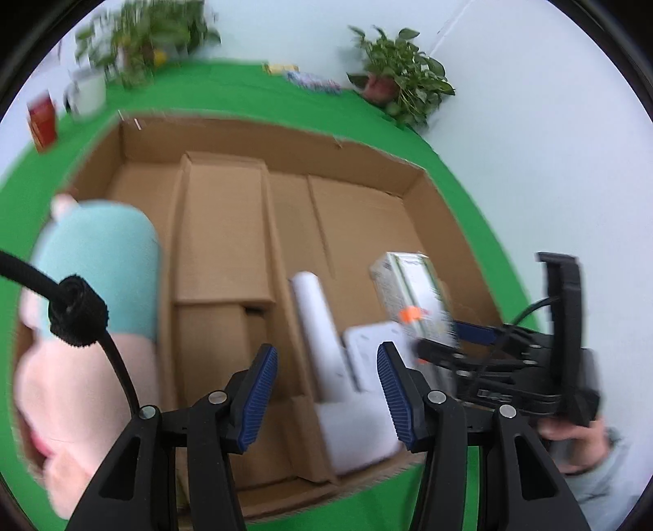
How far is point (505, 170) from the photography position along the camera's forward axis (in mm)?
529

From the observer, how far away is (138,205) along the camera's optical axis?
20.2 centimetres

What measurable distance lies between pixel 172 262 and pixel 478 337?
26.3 cm

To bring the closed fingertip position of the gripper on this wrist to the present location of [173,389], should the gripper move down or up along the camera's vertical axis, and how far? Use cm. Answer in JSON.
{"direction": "down", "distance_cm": 2.1}

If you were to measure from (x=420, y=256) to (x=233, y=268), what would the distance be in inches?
7.84

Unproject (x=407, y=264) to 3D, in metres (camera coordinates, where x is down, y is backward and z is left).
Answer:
(-0.021, -0.253, -0.083)

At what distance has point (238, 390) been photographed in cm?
8.1

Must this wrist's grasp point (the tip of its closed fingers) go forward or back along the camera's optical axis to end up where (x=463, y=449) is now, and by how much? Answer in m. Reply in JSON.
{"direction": "back", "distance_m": 0.082}

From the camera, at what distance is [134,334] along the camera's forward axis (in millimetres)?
97

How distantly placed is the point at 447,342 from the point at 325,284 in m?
0.134

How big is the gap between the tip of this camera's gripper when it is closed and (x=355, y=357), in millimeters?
65

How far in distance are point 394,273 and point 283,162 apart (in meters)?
0.190

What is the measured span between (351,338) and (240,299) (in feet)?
0.305

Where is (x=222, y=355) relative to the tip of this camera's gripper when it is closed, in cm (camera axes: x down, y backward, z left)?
(0.9, -1.0, 6.4)

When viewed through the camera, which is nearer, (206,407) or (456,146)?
(206,407)

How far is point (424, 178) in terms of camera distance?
339 mm

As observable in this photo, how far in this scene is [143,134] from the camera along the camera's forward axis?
18.4 cm

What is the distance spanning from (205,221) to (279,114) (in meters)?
0.412

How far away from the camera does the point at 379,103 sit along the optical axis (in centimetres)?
75.2

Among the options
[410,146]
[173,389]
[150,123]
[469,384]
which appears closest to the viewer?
[173,389]

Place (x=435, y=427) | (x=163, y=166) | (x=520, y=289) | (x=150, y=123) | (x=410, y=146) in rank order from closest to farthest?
(x=435, y=427), (x=150, y=123), (x=163, y=166), (x=520, y=289), (x=410, y=146)

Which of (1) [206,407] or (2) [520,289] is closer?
(1) [206,407]

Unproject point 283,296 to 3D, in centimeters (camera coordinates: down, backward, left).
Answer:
(0.8, -16.1, 2.9)

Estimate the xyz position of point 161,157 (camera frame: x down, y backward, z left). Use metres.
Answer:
(-0.148, -0.220, 0.196)

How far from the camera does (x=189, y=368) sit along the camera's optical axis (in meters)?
0.129

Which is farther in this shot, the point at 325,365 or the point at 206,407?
the point at 325,365

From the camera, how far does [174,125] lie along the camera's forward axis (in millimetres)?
193
